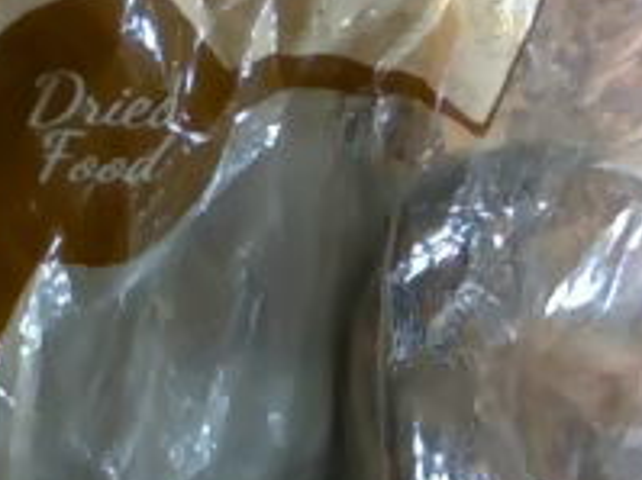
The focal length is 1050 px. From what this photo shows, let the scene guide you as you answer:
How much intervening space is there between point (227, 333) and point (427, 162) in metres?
0.027

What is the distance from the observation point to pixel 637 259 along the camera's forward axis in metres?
0.119

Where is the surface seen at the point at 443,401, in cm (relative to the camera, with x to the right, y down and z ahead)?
(1.1, 1.6, 11.0)

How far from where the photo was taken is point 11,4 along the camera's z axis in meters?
0.079

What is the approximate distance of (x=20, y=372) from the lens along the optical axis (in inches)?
3.38

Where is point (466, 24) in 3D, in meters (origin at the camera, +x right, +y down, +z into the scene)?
(0.013, -0.021, 0.109)

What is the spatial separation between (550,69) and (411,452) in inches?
1.64

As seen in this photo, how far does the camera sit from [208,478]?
3.97 inches

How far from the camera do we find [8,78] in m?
0.080

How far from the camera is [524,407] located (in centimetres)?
11.5

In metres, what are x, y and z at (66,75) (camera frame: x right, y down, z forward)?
(-0.020, -0.013, 0.083)

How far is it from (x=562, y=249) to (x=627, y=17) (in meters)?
0.026

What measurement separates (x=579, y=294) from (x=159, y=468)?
4.7cm

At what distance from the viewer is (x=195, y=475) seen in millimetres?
100

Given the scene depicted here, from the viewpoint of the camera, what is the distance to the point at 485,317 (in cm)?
11.2

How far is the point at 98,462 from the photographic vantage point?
93 mm

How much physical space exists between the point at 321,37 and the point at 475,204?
24 millimetres

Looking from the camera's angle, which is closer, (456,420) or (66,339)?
(66,339)

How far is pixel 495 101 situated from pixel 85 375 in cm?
5.0

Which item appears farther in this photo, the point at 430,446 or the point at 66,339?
the point at 430,446
